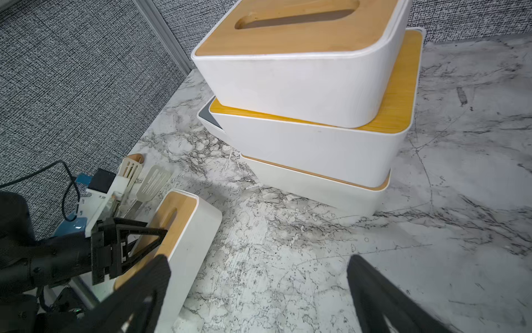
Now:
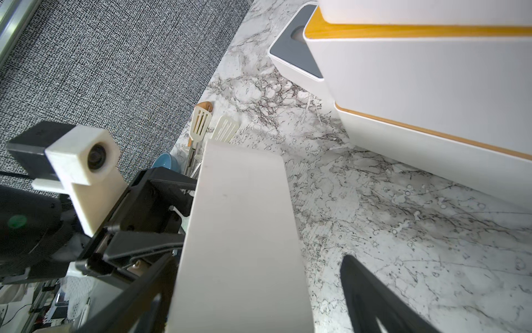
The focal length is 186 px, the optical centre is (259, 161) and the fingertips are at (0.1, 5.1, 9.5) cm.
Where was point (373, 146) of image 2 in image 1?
[274, 183]
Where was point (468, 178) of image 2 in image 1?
[321, 197]
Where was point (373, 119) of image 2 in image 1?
[269, 163]
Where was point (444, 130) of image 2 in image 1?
[305, 168]
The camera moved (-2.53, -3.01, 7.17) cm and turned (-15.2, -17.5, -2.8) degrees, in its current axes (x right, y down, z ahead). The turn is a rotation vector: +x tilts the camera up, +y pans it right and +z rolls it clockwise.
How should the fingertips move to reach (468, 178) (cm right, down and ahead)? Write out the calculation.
Same point in image 1: (321, 197)
Lens distortion: small
Corrected for the turn = (321, 197) rotated by (15.2, 17.5, 2.8) degrees = (391, 154)
Shift in x = 391 - 468 = -77 px
Pixels from centre = 391 - 259 = 132 px
Depth = (focal length × move right - pixels from centre × move ahead) / shift = (186 × (-2.53) - 132 × 7.17) / (-77) = (-470.58 - 946.44) / (-77) = -1417.02 / (-77) = 18.4 cm
Right of the camera ≈ 20.7 cm
Down from the camera ≈ 1.5 cm
From the fingertips = (right, down, depth) - fingertips = (20.7, 1.5, 18.4) - (0.1, 5.1, 9.5) = (20.6, -3.6, 8.9) cm
Between the fingers? no
